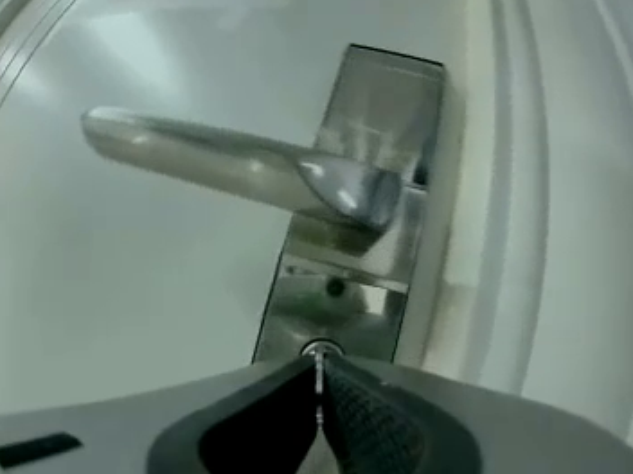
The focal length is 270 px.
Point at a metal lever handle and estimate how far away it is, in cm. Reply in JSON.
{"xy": [335, 189], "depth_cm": 8.1}
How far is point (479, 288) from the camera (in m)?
0.10
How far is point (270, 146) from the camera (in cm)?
8.3
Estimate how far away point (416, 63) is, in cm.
16.1
